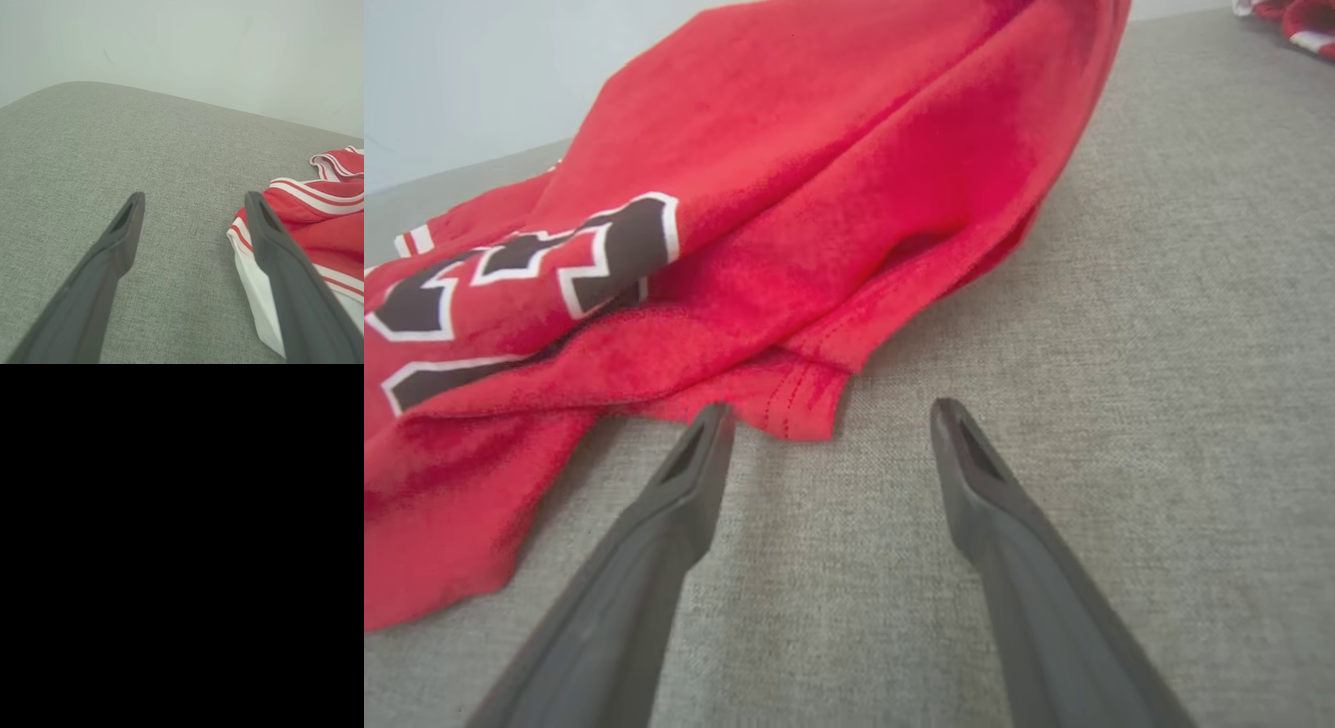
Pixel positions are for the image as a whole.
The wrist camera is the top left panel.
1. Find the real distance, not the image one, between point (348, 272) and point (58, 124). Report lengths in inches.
13.6 in
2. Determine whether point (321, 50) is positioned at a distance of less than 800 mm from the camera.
yes
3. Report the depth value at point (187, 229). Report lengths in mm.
204 mm
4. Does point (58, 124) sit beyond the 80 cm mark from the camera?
no
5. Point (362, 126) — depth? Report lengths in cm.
58.9 cm
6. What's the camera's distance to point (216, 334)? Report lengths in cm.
15.0 cm
